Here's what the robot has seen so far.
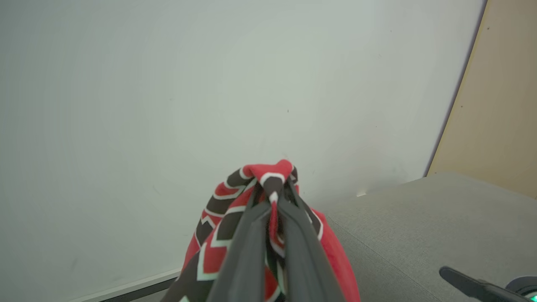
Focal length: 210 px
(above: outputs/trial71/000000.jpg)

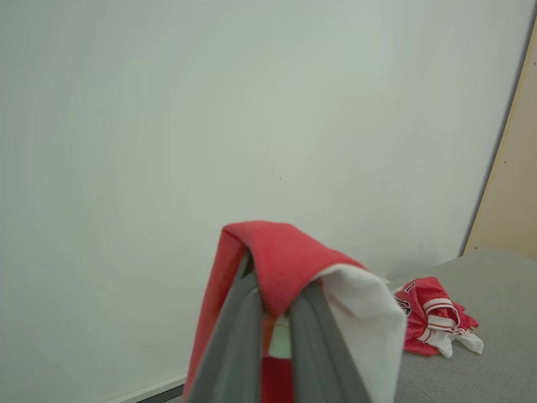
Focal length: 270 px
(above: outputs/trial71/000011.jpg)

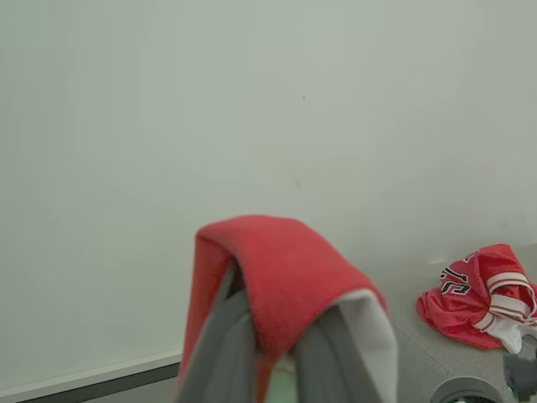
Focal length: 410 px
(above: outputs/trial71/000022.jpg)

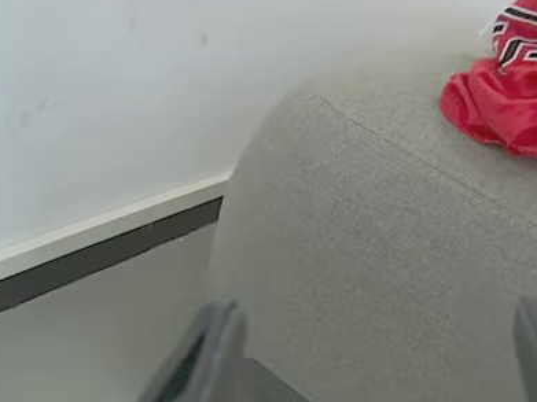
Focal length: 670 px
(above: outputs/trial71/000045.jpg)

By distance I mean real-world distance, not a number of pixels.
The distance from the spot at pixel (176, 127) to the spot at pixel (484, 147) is 406 millimetres.
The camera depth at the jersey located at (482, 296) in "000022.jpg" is 555 millimetres.
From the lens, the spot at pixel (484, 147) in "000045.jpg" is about 443 millimetres away.
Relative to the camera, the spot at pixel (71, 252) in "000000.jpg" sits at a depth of 487 millimetres.
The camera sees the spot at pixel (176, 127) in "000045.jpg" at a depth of 766 millimetres.
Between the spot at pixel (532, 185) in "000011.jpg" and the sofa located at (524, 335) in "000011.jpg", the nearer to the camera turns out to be the sofa located at (524, 335) in "000011.jpg".
